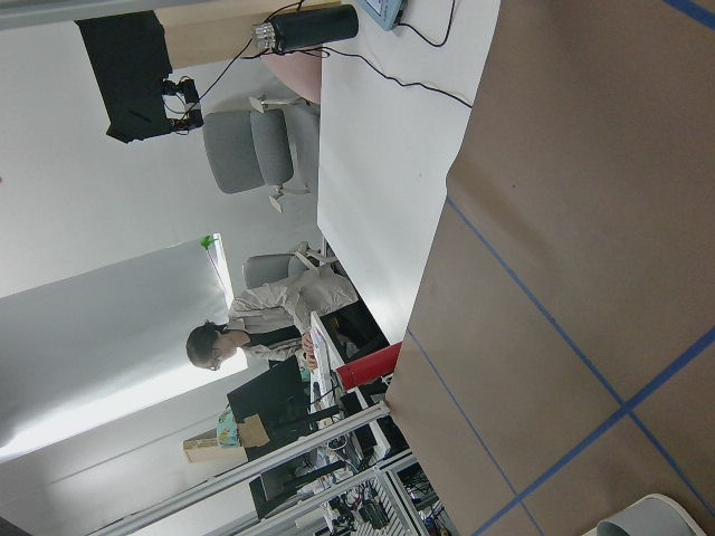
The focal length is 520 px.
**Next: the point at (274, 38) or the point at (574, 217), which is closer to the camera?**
The point at (574, 217).

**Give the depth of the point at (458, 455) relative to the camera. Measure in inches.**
Approx. 44.4 in.

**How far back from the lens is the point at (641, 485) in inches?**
Approx. 25.5 in.

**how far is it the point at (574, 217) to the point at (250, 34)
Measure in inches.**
Approx. 33.5 in.

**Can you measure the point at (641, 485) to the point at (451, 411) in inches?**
Approx. 18.4 in.

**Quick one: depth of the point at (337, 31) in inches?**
Approx. 44.7 in.

